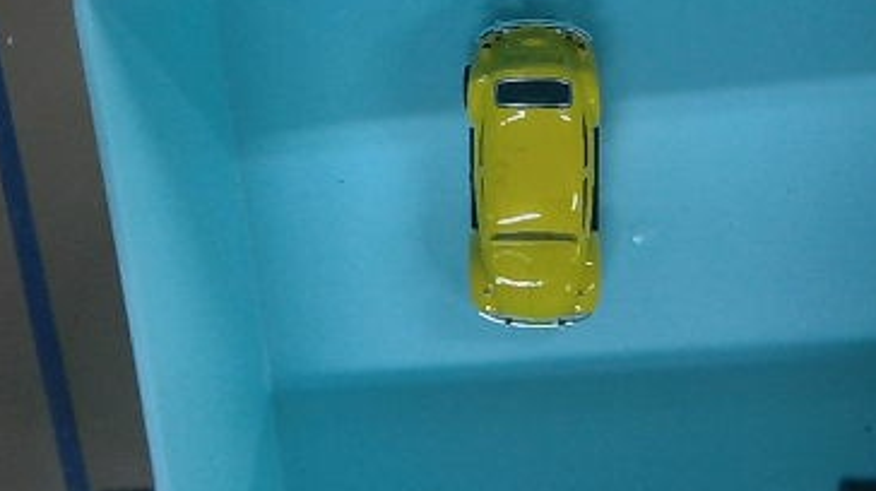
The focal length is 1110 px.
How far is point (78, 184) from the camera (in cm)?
43.9
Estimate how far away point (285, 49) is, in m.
0.418
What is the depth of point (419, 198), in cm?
42.1
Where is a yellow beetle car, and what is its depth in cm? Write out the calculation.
Position in the image: (535, 174)
Endpoints: (533, 22), (533, 326)
Apparent size = 326 - 22 = 304 px
Real size ≈ 10.9 cm
Distance = focal length * real size / apparent size = 1110 * 10.9 / 304 = 39.8 cm
